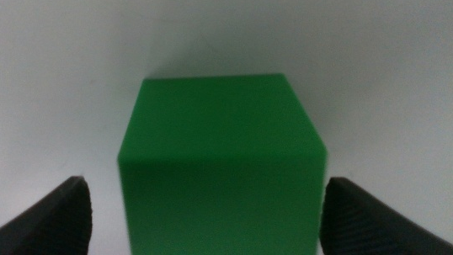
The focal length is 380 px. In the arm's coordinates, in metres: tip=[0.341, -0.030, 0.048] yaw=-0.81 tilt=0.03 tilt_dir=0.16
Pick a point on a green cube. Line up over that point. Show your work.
Green cube: at (220, 162)
Where the gripper would land: (204, 207)
Offset right in the picture ≈ 0.003 m
Offset up in the picture ≈ 0.025 m
Picture right, in the arm's axes = (cos(yaw), sin(yaw)) = (cos(-0.81), sin(-0.81)) = (0.689, -0.724)
Picture up, in the arm's axes = (-sin(yaw), cos(yaw)) = (0.724, 0.689)
Move = offset right × picture right + offset up × picture up = 0.003 × (0.689, -0.724) + 0.025 × (0.724, 0.689) = (0.020, 0.015) m
Goal = tip + move = (0.341, -0.030) + (0.020, 0.015) = (0.361, -0.015) m
Length of the move = √(0.020² + 0.015²) = 0.025 m
Already lined up (within 0.02 m)? 0.025 ≥ 0.02, so no
